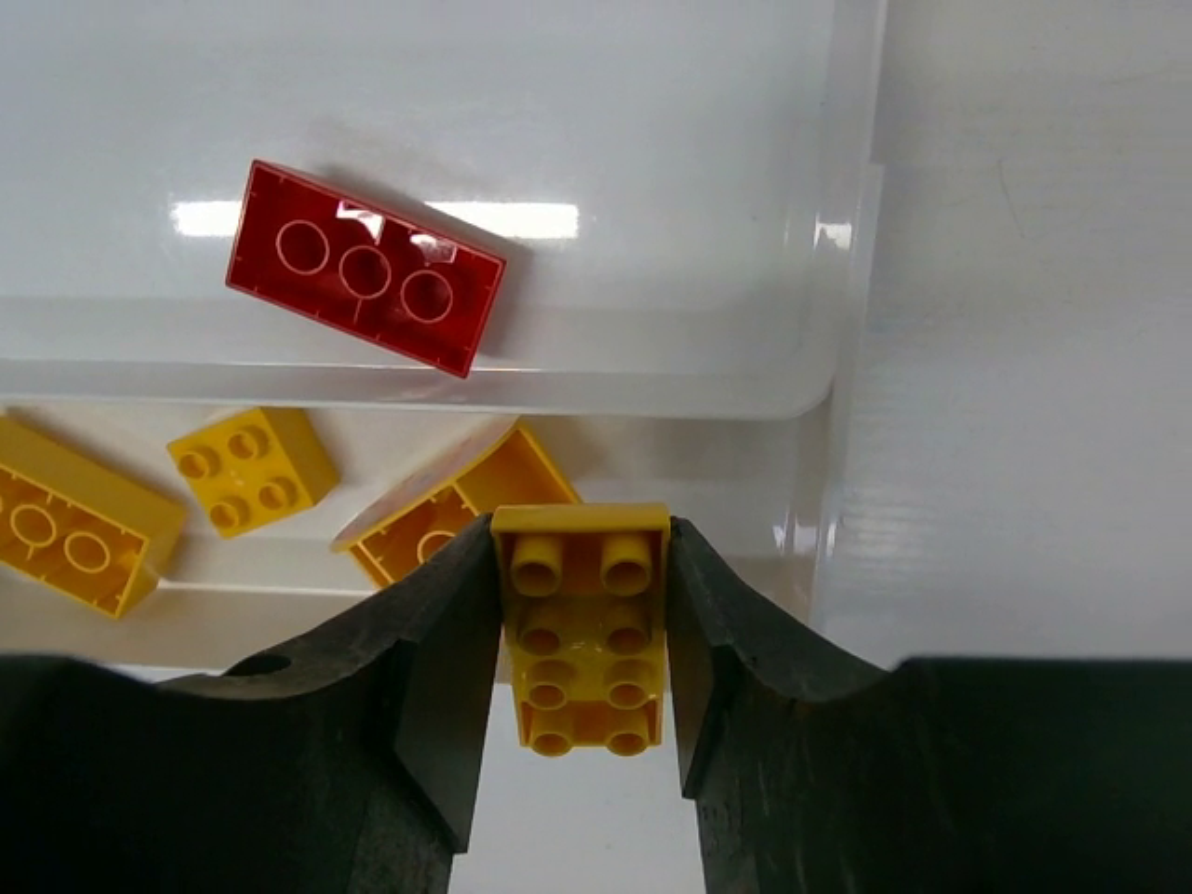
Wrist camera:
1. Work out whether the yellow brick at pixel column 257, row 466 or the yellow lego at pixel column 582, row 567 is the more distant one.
yellow brick
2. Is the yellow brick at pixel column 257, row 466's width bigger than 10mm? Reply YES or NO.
YES.
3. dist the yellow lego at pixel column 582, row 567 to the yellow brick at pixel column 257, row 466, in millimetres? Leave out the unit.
114
